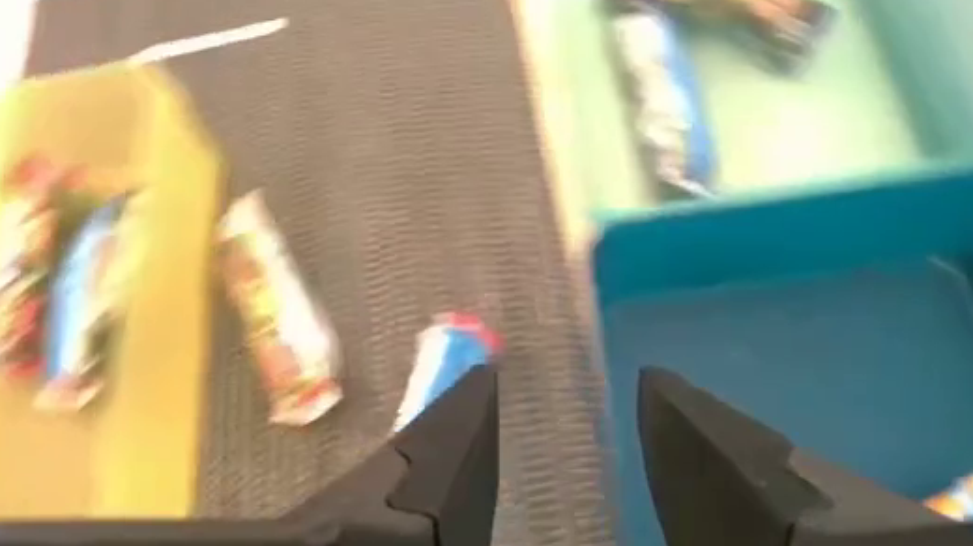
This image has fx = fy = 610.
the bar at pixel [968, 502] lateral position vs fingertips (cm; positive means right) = +16.0
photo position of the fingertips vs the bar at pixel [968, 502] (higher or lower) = higher
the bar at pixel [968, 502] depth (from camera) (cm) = 22.5
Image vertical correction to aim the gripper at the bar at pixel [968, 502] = down
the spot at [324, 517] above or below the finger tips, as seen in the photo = below
